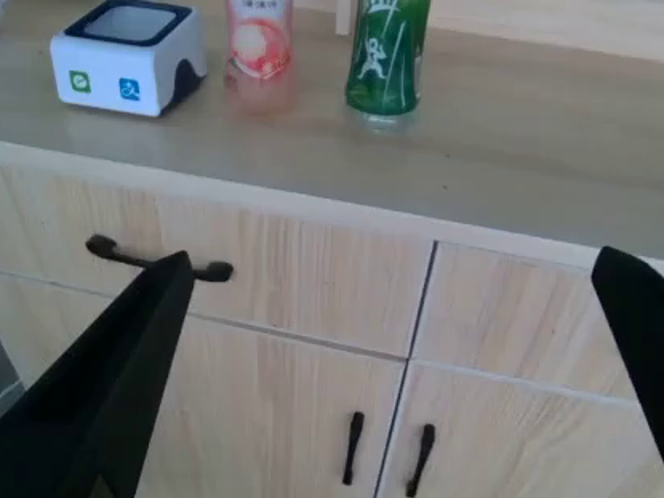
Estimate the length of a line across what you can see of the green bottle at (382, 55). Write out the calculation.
True size ≈ 5.7 cm
Edges: (353, 52), (420, 60)
Size in pixels = √((420 − 353)² + (60 − 52)²) = 67 px
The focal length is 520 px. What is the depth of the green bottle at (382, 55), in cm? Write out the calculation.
Depth = focal length × true size ÷ size in pixels = 520 × 5.7 ÷ 67 = 44.2 cm
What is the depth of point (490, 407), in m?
0.49
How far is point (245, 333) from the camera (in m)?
0.49
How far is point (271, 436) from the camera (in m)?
0.61
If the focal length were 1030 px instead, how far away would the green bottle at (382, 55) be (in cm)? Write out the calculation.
Depth = focal length × true size ÷ size in pixels = 1030 × 5.7 ÷ 67 = 87.6 cm
